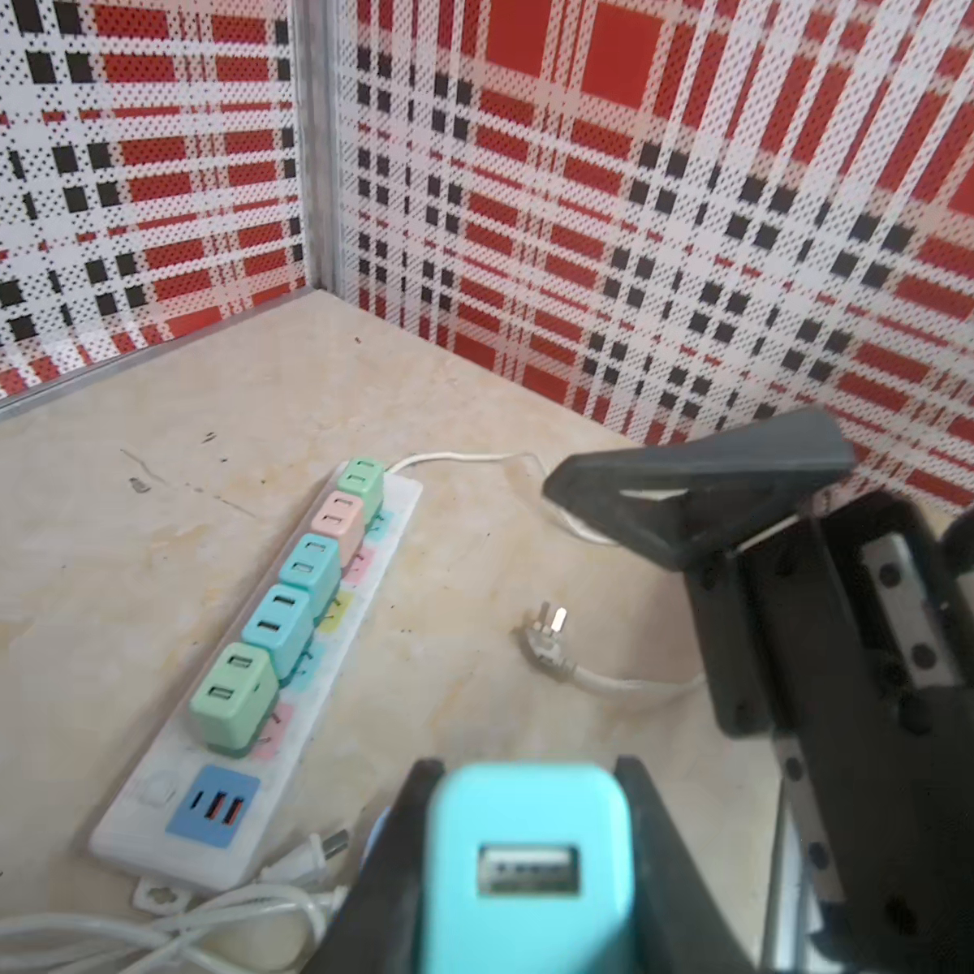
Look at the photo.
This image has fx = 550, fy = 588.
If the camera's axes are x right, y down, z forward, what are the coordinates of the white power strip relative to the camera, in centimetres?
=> -19.8, 16.8, 27.4
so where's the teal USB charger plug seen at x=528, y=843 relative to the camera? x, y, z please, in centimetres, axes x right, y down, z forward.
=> 0.0, 4.1, 6.7
